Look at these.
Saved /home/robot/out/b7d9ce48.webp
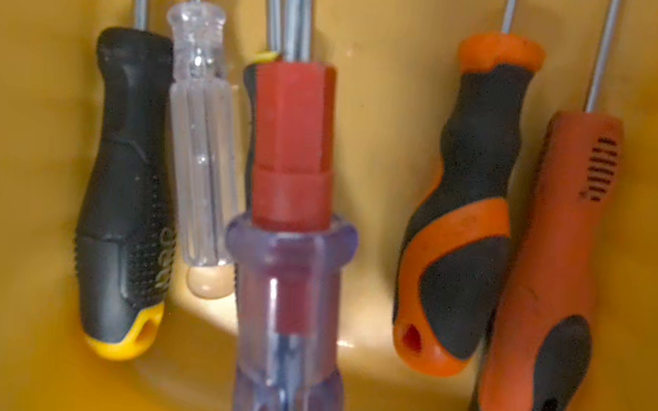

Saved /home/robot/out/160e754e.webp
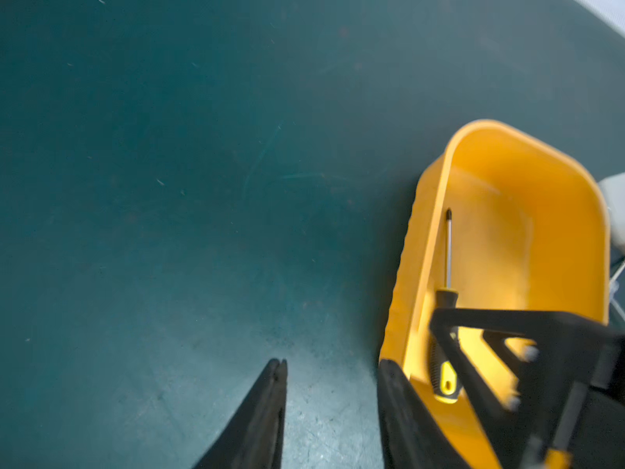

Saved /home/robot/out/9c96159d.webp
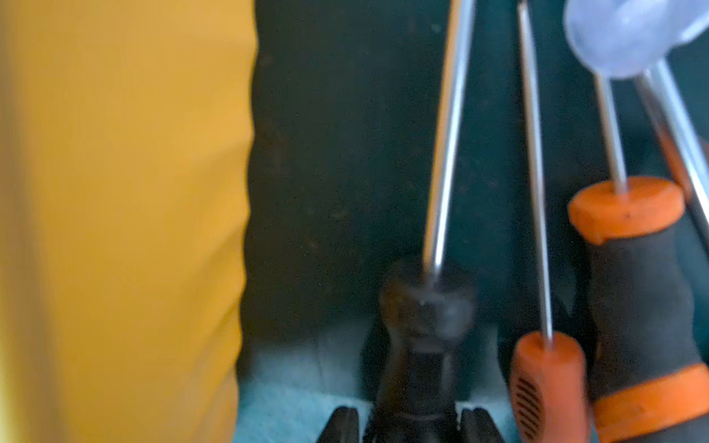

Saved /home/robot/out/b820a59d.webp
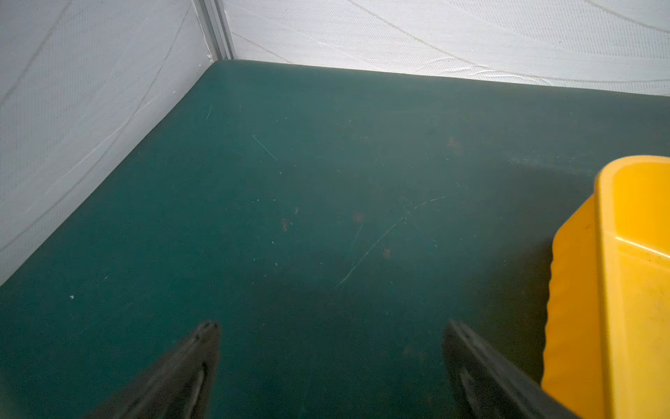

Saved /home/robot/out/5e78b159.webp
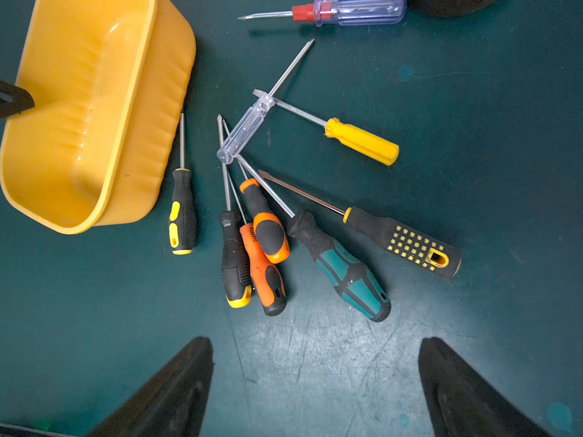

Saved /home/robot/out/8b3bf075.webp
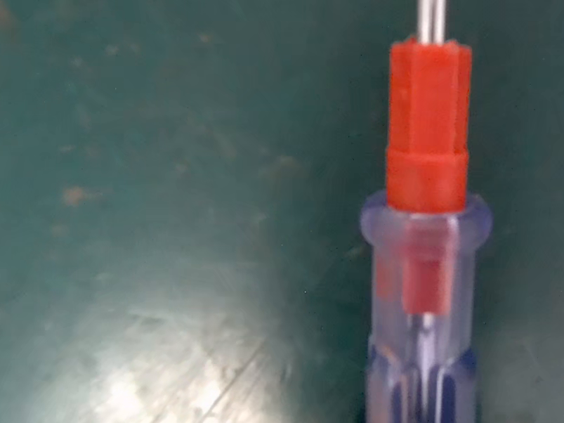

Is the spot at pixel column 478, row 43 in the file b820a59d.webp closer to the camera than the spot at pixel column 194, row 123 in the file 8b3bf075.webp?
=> no
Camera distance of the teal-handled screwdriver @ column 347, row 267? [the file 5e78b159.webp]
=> approximately 0.200 meters
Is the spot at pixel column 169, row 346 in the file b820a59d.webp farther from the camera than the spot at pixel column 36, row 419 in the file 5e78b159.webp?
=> no
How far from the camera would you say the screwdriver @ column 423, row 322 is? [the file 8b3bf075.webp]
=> approximately 0.072 meters
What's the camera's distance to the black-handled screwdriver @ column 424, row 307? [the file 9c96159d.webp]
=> approximately 0.076 meters
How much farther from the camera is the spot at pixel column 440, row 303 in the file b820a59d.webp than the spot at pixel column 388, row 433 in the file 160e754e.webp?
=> 0.079 meters
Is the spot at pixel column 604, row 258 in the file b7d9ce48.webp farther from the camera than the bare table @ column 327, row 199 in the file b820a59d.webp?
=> no
